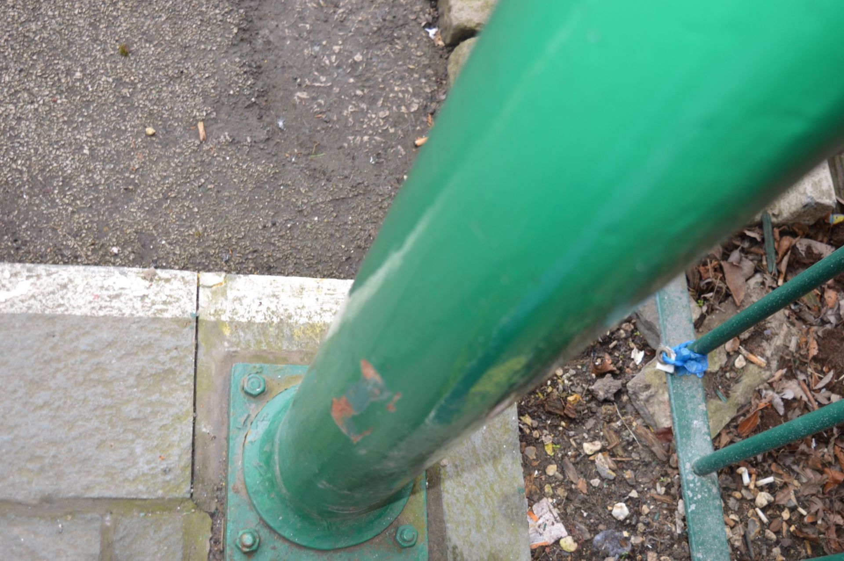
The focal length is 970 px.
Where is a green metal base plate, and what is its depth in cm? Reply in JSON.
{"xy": [249, 517], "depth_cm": 113.7}
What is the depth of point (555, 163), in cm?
61.3
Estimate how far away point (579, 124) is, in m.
0.603
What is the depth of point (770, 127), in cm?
59.3
